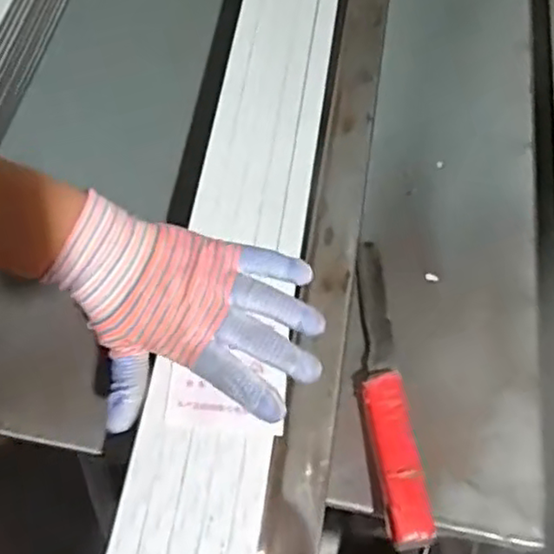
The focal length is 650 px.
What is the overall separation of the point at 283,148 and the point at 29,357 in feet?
0.958

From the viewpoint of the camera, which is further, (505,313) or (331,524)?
(331,524)

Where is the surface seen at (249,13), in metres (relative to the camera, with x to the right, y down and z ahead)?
(-0.025, -0.237, 0.553)

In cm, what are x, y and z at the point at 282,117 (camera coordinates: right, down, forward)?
(0.4, -13.3, 52.3)

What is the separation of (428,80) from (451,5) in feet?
0.326

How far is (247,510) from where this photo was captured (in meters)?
0.408

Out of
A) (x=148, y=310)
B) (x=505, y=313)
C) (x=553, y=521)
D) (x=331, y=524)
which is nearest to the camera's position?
(x=148, y=310)

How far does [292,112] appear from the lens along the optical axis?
0.527m

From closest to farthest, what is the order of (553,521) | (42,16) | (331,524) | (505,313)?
(553,521) < (505,313) < (42,16) < (331,524)

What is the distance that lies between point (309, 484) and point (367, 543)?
2.598ft

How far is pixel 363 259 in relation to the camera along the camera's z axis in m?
0.557

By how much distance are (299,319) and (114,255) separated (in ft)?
0.417

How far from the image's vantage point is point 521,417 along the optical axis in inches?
20.74

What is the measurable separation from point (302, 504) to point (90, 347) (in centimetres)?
25.7

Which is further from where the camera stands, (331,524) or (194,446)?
(331,524)

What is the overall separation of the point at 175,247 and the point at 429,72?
317mm

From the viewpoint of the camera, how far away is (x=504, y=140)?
0.601 metres

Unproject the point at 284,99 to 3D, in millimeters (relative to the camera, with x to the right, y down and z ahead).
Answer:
(6, -150, 530)

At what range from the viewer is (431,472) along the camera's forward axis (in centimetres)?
51.7

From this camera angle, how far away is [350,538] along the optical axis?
1157mm

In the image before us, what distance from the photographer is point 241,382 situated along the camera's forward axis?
0.416 metres

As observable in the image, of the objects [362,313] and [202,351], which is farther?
[362,313]

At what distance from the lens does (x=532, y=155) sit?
600 millimetres
